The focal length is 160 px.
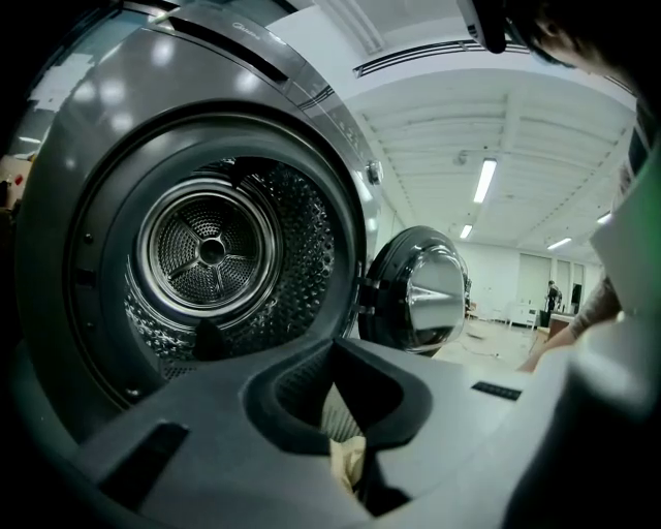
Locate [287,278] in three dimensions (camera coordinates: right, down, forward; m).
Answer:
(-0.189, 0.074, 0.660)

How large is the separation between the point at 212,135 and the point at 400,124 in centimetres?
256.6

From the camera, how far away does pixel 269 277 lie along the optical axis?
661 mm

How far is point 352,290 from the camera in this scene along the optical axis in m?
0.37

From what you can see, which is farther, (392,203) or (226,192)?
(392,203)

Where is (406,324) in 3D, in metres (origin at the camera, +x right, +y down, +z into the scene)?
(0.181, 0.154, 0.340)

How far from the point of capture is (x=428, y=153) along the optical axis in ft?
6.47

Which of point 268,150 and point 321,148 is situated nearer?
point 268,150

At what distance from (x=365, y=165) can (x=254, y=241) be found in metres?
0.52

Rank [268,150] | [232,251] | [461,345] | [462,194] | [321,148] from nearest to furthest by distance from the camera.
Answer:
[268,150] < [321,148] < [232,251] < [461,345] < [462,194]

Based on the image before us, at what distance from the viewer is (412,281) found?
0.36 m

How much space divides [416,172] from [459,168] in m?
0.78

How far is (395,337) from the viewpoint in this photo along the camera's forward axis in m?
0.35

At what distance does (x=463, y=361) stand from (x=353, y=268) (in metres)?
2.12

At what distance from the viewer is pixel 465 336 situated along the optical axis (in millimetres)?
2233

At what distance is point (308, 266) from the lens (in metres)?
0.60

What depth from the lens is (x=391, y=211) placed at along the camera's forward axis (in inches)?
141.97

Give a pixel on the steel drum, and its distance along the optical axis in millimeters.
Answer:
(212, 248), 491 millimeters
